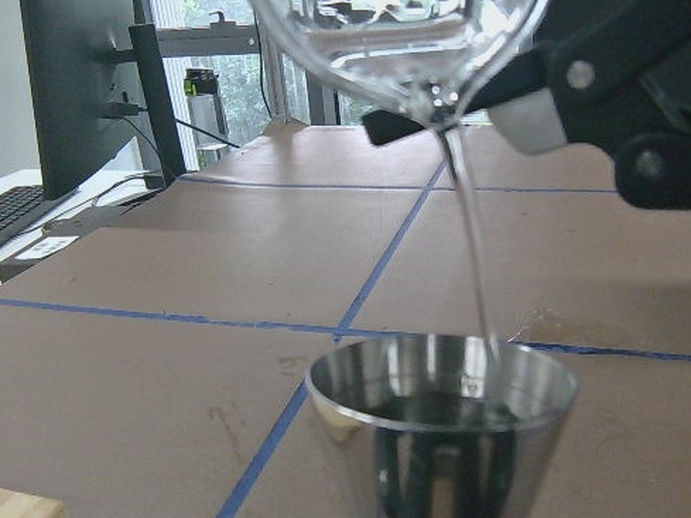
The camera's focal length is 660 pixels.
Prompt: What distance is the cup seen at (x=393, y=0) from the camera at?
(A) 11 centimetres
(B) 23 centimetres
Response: A

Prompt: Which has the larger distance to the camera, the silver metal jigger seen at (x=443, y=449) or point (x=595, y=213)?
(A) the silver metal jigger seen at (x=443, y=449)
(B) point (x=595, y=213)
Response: B

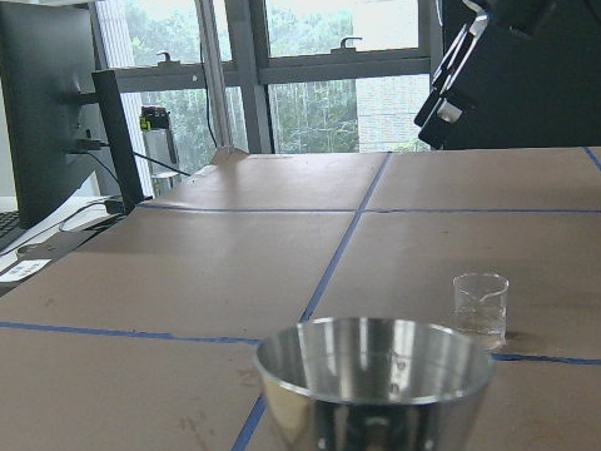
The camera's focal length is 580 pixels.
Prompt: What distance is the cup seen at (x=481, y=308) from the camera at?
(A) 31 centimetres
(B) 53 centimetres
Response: B

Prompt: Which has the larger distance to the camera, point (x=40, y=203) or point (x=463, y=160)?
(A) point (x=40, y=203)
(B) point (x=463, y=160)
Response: B

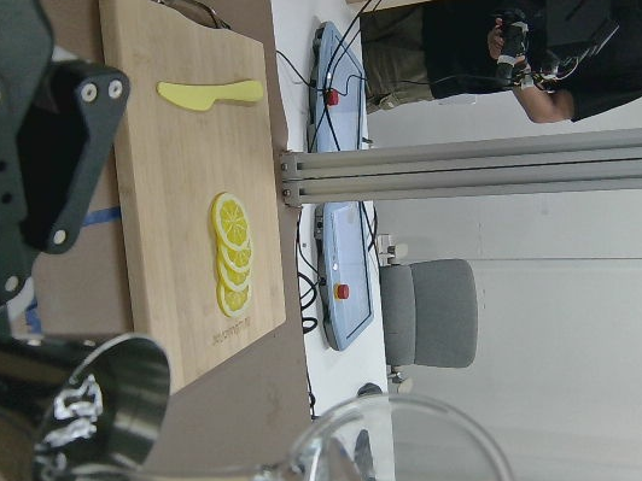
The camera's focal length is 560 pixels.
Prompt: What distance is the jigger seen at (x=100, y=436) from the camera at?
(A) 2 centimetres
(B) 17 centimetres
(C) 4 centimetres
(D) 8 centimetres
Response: B

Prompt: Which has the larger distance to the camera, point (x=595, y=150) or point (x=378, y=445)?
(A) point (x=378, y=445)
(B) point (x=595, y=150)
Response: B

